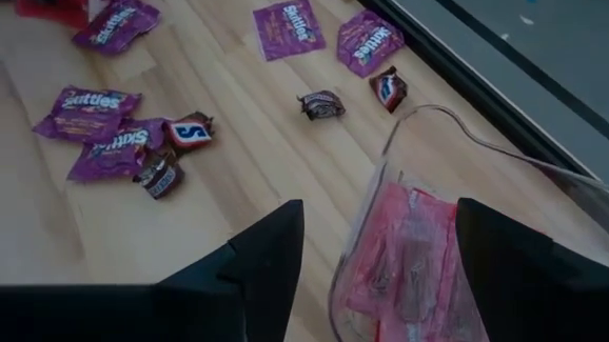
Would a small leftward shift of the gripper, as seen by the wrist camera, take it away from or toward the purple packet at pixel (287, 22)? toward
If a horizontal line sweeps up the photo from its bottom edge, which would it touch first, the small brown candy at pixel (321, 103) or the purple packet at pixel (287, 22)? the small brown candy
